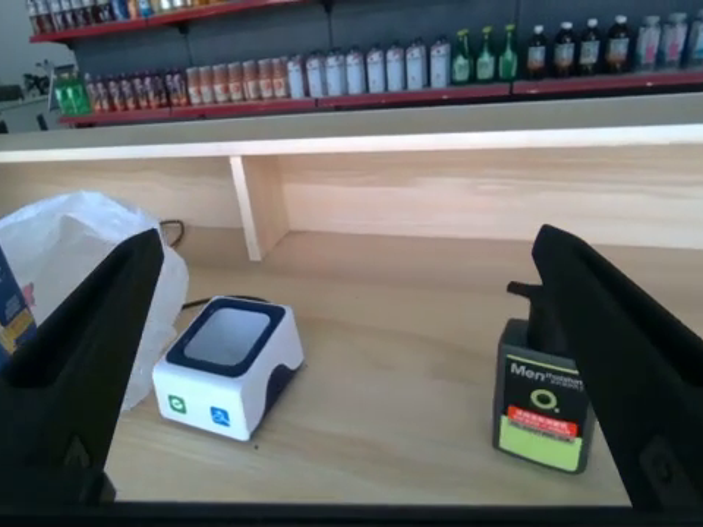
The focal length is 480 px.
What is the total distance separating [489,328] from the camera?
50.8 centimetres

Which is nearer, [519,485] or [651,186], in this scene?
[519,485]

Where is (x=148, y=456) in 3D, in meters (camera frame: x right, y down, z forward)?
(-0.171, 0.162, 0.390)

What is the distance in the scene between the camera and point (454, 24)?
6.910 feet

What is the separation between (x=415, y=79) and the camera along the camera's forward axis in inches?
82.81

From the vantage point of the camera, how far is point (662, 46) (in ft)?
5.771

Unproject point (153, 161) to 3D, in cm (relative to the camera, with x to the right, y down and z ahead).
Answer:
(-32.8, -16.8, 76.7)

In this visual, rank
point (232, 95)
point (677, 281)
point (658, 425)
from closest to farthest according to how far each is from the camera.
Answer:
point (658, 425) → point (677, 281) → point (232, 95)

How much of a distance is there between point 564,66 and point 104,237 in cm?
187.4

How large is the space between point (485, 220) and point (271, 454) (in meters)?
0.451

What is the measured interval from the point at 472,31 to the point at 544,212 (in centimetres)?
171.9

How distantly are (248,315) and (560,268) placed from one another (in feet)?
1.213

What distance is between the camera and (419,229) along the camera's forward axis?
0.725 meters

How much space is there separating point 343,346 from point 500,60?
1812 millimetres

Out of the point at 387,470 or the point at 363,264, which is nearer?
the point at 387,470

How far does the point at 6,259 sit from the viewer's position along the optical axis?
0.493m

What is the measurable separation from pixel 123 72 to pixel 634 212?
9.447 feet

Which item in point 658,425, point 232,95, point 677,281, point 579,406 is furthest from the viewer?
point 232,95

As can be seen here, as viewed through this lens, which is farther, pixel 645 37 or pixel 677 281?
pixel 645 37

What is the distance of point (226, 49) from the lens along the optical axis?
2.465m

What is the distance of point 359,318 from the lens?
554mm

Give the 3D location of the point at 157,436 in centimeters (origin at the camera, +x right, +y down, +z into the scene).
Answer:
(-17.2, 15.4, 41.0)

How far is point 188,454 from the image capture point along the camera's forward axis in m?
0.391
